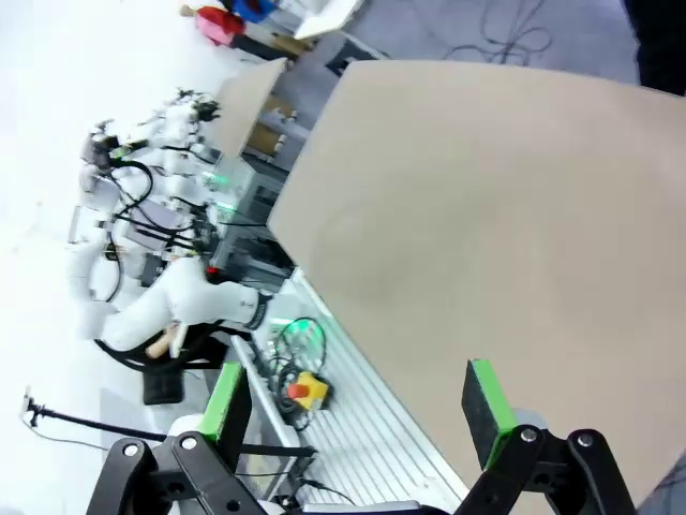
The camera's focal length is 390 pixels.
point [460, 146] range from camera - 65 centimeters
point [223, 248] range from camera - 207 centimeters
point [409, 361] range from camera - 61 centimeters
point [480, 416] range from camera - 12 centimeters
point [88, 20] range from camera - 334 centimeters
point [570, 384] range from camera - 39 centimeters
